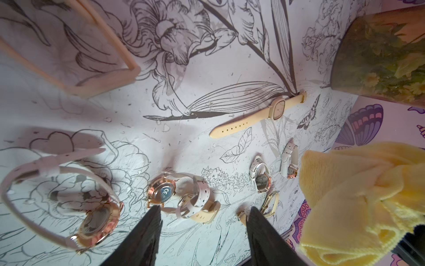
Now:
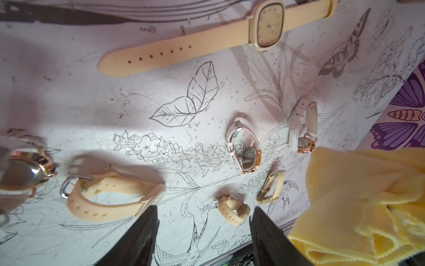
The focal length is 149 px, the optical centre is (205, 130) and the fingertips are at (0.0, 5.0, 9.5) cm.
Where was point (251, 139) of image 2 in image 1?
[262, 169]
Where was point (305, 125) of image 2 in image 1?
[290, 159]
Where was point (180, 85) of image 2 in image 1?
[236, 139]
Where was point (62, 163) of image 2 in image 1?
[177, 186]
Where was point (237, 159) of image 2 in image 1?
[255, 183]
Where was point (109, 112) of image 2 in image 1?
[205, 156]
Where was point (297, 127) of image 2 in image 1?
[287, 160]
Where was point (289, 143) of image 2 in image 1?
[281, 171]
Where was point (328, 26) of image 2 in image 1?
[301, 105]
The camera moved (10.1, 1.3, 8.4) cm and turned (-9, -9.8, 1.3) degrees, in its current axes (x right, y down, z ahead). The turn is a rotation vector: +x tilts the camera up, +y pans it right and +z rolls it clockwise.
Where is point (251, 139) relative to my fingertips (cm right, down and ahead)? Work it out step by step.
Same point in image 1: (262, 169)
Lens distortion: small
Without the rotation = (262, 169) rotated by (9, 9.8, -1.3) degrees = (292, 145)
Shift in x = 292 - 251 = 41 px
Pixels from centre = 292 - 205 = 87 px
Depth = (focal length * move right - pixels from centre * move ahead) / shift = (149 * 10.1 - 87 * 8.4) / 41 = (1504.9 - 730.8) / 41 = 774.1 / 41 = 18.9 cm
Right of the camera ~ 5.9 cm
Down from the camera ~ 1.0 cm
From the fingertips = (right, down, depth) - fingertips = (5.9, 1.0, 18.9) - (0.0, 5.0, 9.5) = (5.9, -4.0, 9.4) cm
Between the fingers? no
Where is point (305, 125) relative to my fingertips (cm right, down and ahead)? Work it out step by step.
Same point in image 1: (290, 159)
Lens distortion: small
Without the rotation = (290, 159) rotated by (9, 9.8, -1.3) degrees = (326, 135)
Shift in x = 326 - 305 = 21 px
Pixels from centre = 326 - 205 = 121 px
Depth = (focal length * move right - pixels from centre * move ahead) / shift = (149 * 10.1 - 121 * 8.4) / 21 = (1504.9 - 1016.4) / 21 = 488.5 / 21 = 23.3 cm
Right of the camera = (x - centre x) * depth / focal length = (305 - 205) * 23.3 / 149 = 15.6 cm
Down from the camera = (y - centre y) * depth / focal length = (125 - 130) * 23.3 / 149 = -0.8 cm
From the fingertips = (right, down, depth) - fingertips = (15.6, -0.8, 23.3) - (0.0, 5.0, 9.5) = (15.6, -5.8, 13.8) cm
Between the fingers? no
